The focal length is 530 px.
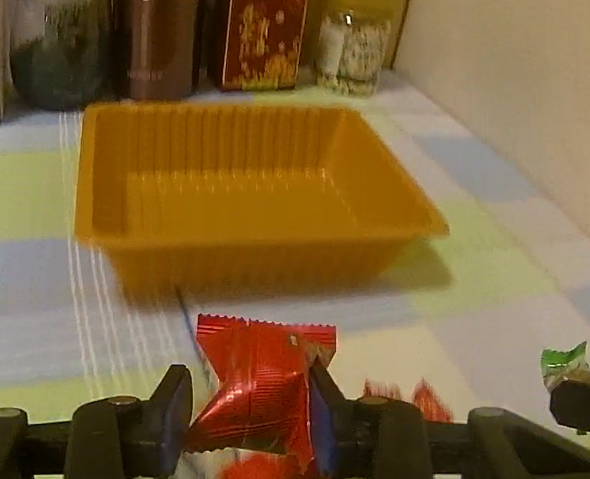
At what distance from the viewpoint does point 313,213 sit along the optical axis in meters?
0.494

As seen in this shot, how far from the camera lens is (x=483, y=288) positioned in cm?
45.1

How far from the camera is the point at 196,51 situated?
63.1 cm

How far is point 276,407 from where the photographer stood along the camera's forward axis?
14.0 centimetres

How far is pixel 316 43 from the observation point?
773 mm

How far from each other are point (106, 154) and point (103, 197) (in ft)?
0.276

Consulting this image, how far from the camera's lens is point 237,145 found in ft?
1.686

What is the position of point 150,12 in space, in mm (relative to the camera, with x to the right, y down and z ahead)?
(-162, -262, 559)

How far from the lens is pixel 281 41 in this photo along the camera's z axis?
653 millimetres

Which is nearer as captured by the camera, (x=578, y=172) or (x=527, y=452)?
(x=527, y=452)

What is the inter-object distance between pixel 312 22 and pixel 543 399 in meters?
0.616

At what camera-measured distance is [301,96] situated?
2.321ft

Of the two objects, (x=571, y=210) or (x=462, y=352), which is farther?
(x=571, y=210)

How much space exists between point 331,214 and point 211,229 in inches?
4.62

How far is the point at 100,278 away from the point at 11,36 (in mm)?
342

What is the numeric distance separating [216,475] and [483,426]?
8.21 inches

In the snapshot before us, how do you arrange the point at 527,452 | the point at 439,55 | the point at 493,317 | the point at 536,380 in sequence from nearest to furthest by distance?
the point at 527,452 → the point at 536,380 → the point at 493,317 → the point at 439,55

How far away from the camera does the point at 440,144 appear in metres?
0.667

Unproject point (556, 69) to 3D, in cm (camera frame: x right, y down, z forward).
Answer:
(32.1, -20.6, 57.4)

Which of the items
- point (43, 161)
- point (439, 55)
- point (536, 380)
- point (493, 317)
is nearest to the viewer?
point (536, 380)

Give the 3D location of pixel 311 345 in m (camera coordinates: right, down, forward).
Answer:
(0.005, 0.032, 0.160)

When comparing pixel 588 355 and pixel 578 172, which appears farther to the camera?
pixel 578 172

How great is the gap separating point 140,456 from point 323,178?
46.8 cm
